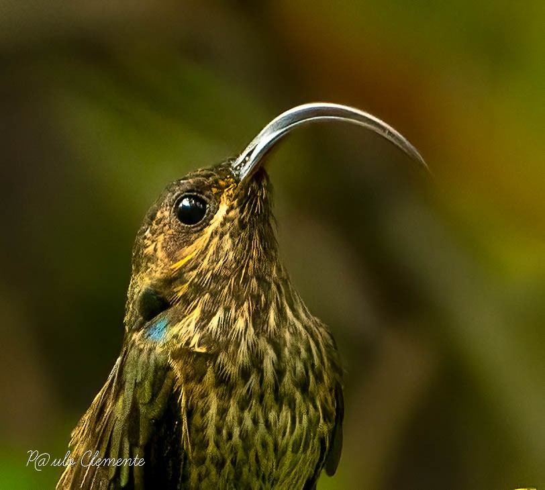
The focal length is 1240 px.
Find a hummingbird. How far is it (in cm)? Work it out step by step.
Pixel: (217, 344)
Opposite edges: (180, 486), (287, 111)
Apparent span = √((287 - 180)² + (486 - 111)²) = 390 px
Physical span ≈ 5.5 cm
Depth = focal length · physical span / apparent span = 1240 · 5.5 / 390 = 17.5 cm
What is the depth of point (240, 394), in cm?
17.1
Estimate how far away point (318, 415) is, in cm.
17.9
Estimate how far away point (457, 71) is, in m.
0.214
